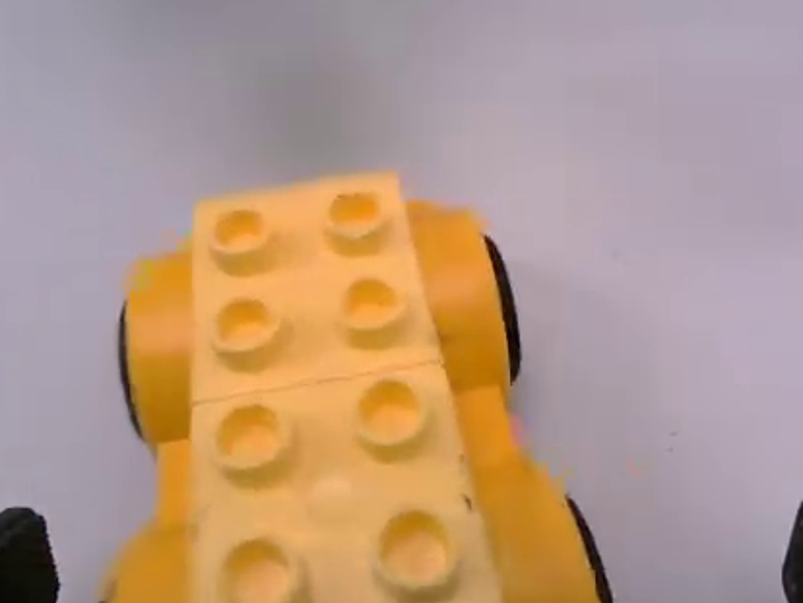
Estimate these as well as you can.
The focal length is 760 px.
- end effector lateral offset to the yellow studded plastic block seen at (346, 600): 7 mm left
